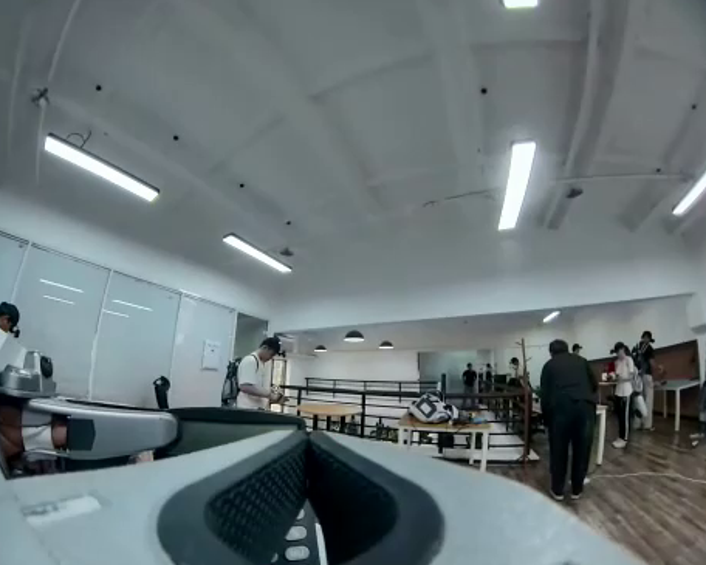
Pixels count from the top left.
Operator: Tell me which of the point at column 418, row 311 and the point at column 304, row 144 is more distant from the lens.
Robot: The point at column 418, row 311
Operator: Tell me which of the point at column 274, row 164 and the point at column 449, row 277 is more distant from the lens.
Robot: The point at column 449, row 277
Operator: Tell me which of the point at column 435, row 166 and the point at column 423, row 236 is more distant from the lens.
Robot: The point at column 423, row 236
